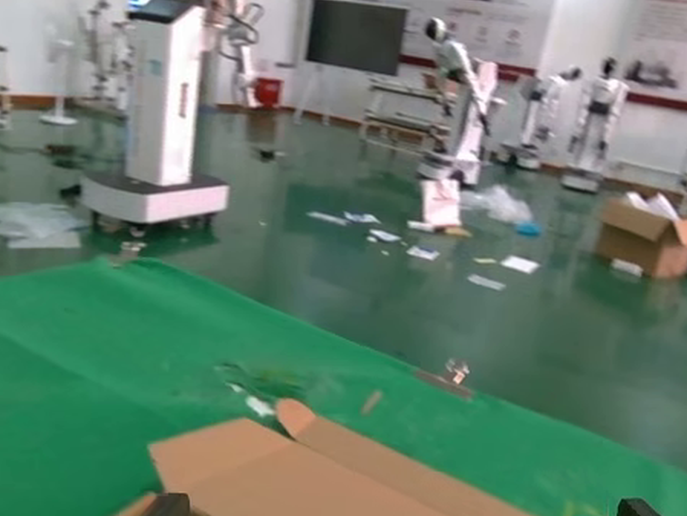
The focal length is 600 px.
camera-to-point (19, 236) distance (metres): 2.93
distance from camera to point (293, 351) (metres): 0.74
point (513, 17) depth estimate (metres): 6.02
farther target (point (594, 359), point (291, 42)): point (291, 42)
distance camera to point (470, 336) (metres): 2.65
distance between point (291, 42) and point (594, 359) (metres): 5.48
point (416, 293) z distance from camera (metres): 3.01
